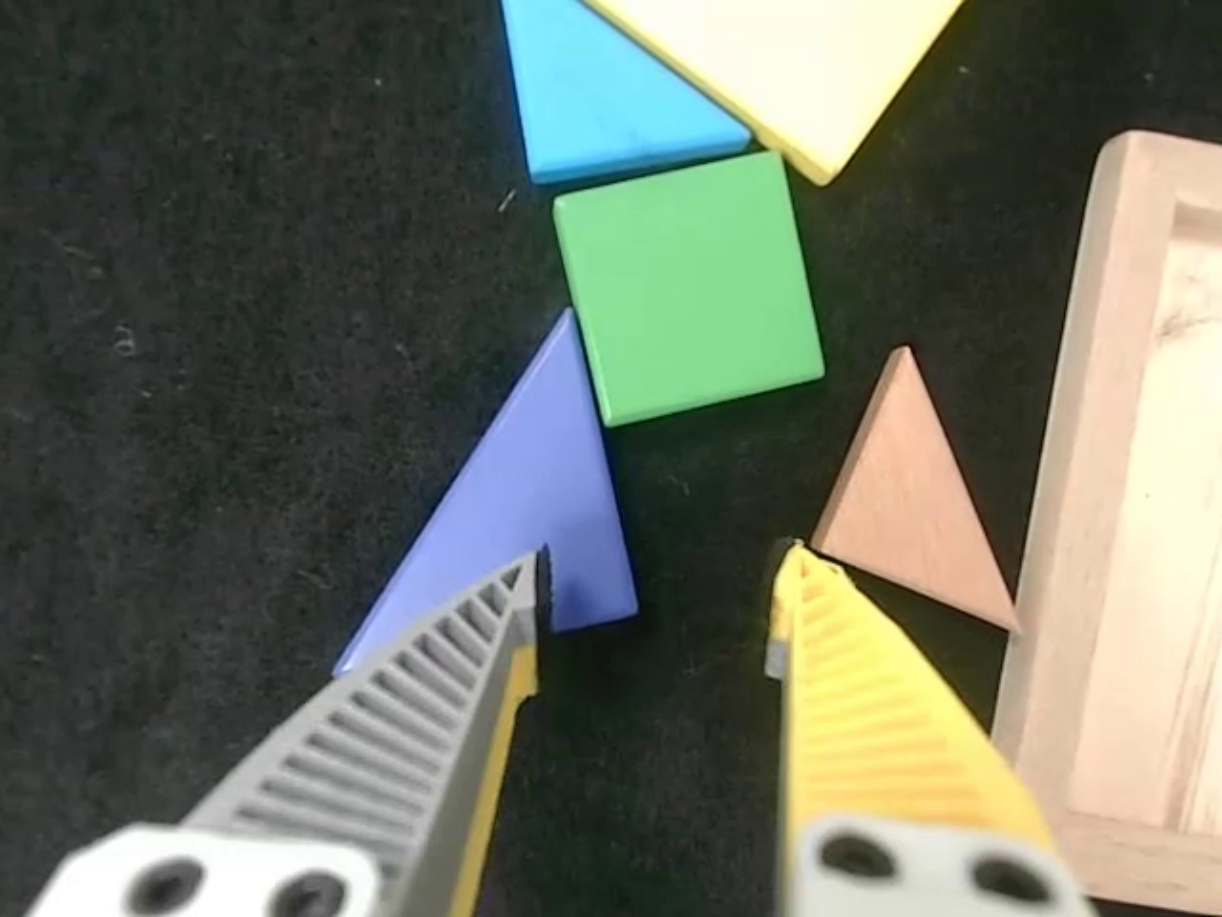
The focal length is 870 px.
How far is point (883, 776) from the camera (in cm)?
8.5
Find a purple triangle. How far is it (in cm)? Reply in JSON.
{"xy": [514, 507], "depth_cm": 13.1}
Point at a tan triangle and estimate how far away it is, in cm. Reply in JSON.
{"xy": [905, 507], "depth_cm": 13.5}
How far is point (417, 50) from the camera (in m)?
0.139
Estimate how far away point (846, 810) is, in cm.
8.1
